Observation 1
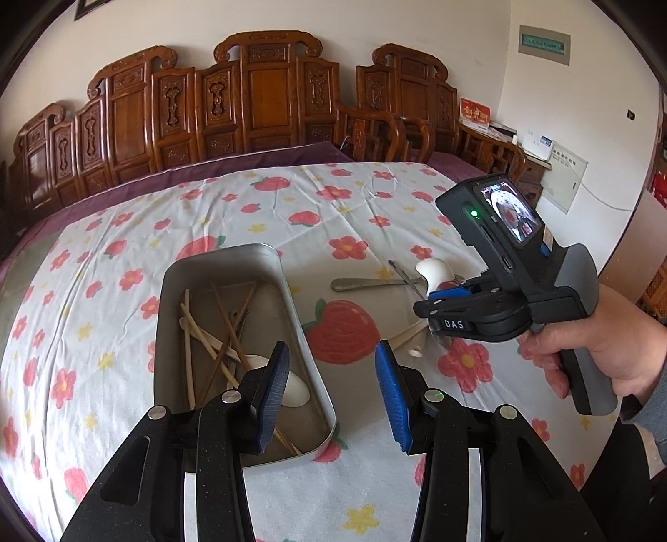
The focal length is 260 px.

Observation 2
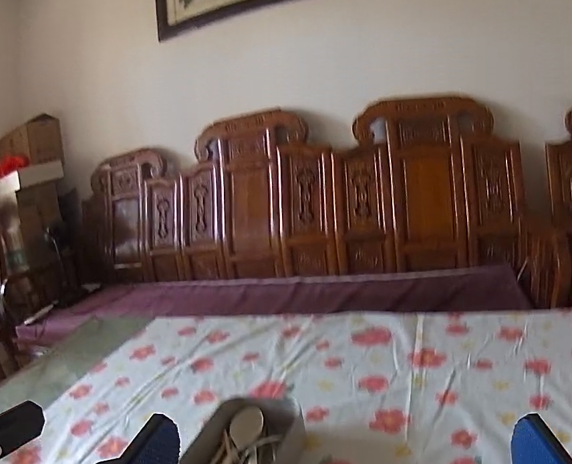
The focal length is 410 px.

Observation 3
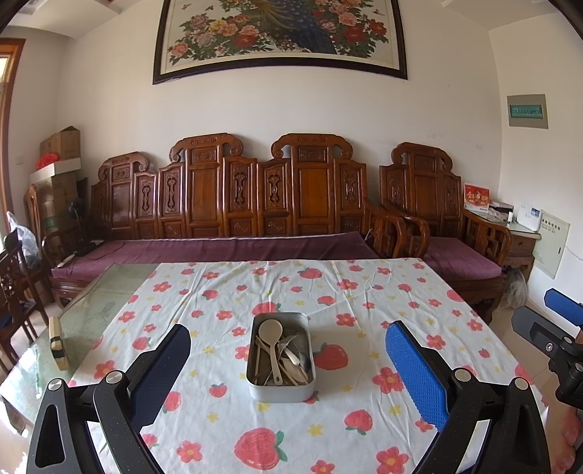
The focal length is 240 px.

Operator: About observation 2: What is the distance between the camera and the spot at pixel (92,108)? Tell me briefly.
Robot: Maybe 202.6 cm.
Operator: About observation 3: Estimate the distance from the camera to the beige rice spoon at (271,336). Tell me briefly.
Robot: Around 51.1 cm.
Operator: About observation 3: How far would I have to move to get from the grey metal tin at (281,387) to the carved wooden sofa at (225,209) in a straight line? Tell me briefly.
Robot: That's roughly 131.7 cm.
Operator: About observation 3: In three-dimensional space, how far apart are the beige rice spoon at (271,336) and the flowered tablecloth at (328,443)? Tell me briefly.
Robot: Looks like 27.4 cm.
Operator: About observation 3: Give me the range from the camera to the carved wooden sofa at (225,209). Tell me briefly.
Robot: The depth is 152.1 cm.
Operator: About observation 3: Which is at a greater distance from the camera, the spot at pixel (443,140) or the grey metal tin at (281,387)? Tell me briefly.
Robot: The spot at pixel (443,140) sits farther back.
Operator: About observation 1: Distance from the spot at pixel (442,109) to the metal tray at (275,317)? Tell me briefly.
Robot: It comes to 163.0 cm.
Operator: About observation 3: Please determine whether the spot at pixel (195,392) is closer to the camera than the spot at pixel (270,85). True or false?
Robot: True.
